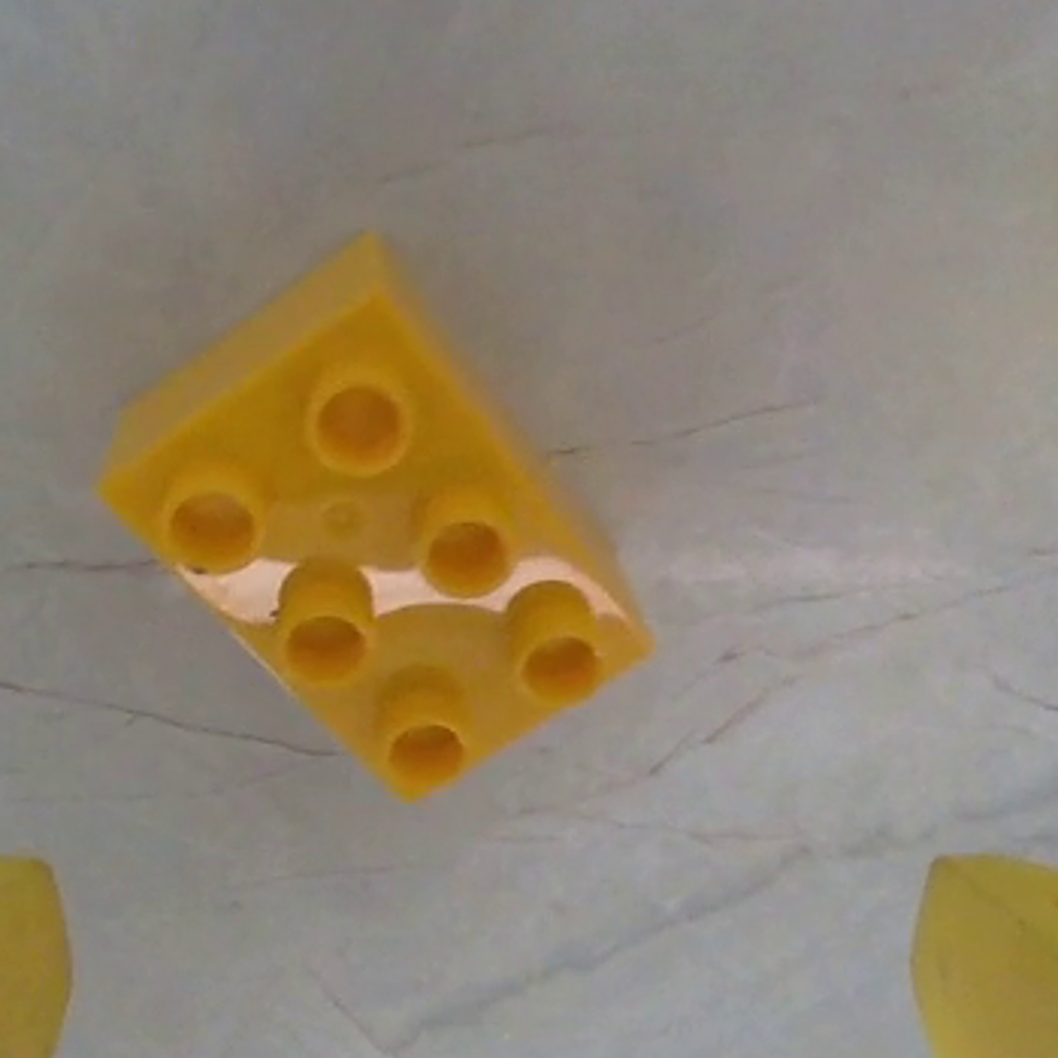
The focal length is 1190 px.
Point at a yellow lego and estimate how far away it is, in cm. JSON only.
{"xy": [321, 473], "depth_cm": 10.7}
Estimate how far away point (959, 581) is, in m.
0.145
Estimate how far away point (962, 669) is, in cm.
15.1
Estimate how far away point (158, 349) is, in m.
0.120
